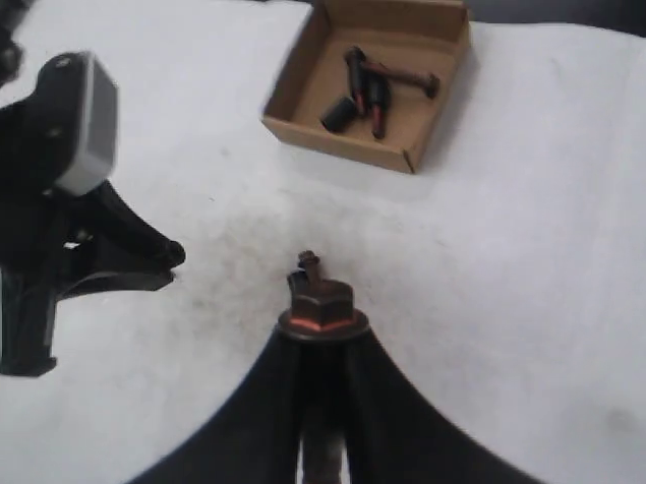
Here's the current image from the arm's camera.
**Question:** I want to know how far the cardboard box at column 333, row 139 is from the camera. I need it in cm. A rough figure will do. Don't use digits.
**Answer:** Forty-four centimetres.

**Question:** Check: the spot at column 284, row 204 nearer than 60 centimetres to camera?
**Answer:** Yes.

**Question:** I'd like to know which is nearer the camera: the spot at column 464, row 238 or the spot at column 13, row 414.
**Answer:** The spot at column 464, row 238.

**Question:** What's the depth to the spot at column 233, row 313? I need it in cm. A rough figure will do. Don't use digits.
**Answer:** Forty-six centimetres.

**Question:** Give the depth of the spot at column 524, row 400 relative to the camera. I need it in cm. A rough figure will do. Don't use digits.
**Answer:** Thirty-five centimetres.

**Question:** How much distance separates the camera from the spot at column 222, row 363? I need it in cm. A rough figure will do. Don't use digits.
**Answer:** Forty-four centimetres.

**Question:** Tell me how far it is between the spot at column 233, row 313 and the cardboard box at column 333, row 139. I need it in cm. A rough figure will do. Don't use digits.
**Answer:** Eighteen centimetres.

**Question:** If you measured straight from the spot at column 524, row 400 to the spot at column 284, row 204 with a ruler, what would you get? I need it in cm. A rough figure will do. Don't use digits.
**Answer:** Twenty-six centimetres.

